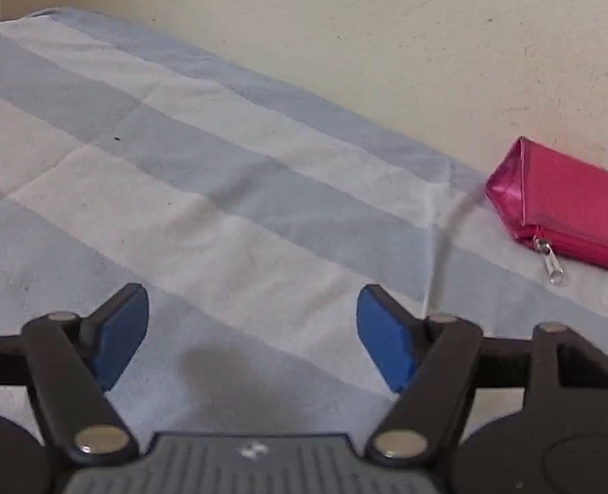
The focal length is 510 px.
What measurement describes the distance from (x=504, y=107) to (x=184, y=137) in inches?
8.89

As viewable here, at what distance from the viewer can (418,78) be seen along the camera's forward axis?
1.142 ft

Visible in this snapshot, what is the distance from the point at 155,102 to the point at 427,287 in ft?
0.640

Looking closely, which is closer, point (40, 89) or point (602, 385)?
point (602, 385)

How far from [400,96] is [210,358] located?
260 millimetres

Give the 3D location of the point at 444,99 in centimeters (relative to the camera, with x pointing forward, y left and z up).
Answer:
(34.9, -10.4, 10.4)

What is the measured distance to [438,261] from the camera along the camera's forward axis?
0.255 metres

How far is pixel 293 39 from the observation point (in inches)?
14.21

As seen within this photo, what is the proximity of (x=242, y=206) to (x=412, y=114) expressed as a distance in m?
0.182

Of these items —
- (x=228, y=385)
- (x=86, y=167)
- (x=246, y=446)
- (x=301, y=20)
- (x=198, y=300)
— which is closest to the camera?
(x=246, y=446)

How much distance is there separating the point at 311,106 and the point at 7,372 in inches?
11.94

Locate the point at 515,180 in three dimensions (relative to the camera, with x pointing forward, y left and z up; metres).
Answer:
(0.308, -0.138, 0.039)

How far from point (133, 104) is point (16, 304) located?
0.167m

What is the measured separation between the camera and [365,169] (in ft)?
1.013

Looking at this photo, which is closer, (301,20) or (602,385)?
(602,385)

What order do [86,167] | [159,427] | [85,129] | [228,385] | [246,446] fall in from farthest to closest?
[85,129] > [86,167] > [228,385] > [159,427] > [246,446]

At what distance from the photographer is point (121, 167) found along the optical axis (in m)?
0.240

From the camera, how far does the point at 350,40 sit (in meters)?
0.347

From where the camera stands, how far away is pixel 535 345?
91mm

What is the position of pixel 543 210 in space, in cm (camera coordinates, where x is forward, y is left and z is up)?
(29.1, -14.9, 1.8)

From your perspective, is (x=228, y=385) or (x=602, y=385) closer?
(x=602, y=385)

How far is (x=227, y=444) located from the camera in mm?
64

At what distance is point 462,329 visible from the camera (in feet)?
0.335
